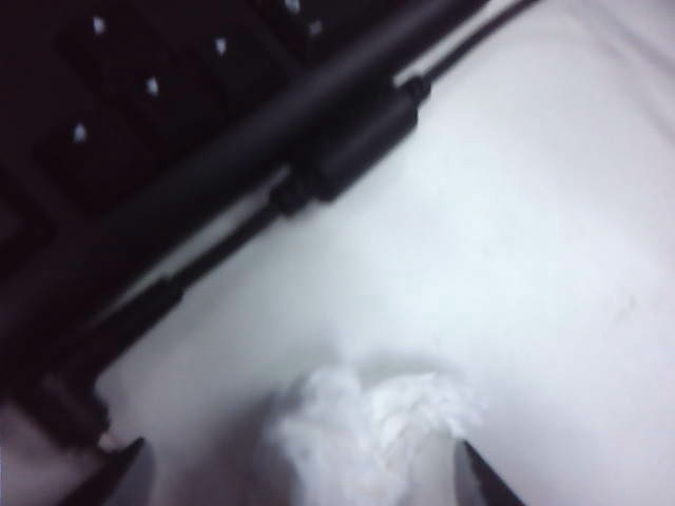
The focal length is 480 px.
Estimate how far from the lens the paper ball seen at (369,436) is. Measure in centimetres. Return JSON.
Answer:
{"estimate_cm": 10.4}
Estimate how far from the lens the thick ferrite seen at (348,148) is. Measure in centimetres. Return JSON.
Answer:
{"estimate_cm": 11.2}
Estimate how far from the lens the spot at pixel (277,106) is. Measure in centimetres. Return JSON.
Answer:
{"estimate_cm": 10.6}
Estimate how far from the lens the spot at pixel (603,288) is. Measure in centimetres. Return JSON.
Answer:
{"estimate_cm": 12.5}
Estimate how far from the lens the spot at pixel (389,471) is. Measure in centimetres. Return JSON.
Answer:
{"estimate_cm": 10.2}
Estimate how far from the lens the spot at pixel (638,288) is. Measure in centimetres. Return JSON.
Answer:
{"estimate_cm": 12.7}
